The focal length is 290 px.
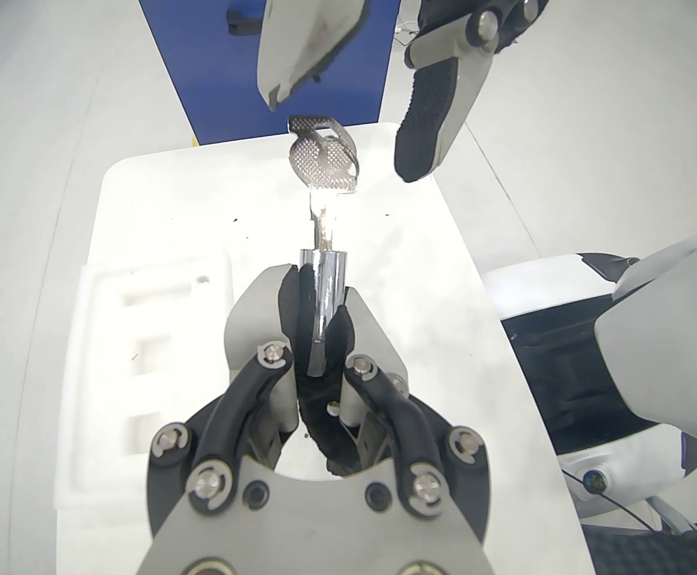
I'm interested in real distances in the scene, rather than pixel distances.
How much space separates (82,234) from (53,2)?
9.485 feet

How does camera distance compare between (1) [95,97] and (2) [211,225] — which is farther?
(1) [95,97]

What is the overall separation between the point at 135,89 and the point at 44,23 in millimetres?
1613

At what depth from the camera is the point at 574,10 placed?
2.35m

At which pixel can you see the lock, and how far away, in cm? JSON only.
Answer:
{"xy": [328, 273], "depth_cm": 11.2}

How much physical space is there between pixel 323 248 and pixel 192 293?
324 mm

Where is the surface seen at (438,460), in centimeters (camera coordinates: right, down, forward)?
(2.0, 3.9, 6.5)

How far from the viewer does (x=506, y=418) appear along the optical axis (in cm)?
36.5

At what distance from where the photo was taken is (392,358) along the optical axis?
0.308 ft

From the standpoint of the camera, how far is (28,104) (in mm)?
1408

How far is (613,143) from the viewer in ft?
5.26

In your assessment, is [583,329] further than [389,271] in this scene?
Yes

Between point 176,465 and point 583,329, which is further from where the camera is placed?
point 583,329

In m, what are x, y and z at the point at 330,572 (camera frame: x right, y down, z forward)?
(-0.003, 0.049, 0.046)

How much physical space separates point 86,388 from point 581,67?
9.702 ft

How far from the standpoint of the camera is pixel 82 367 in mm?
311

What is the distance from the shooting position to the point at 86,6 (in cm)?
193.3

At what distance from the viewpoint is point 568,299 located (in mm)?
740

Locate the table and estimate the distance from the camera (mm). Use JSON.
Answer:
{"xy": [492, 391], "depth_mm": 378}
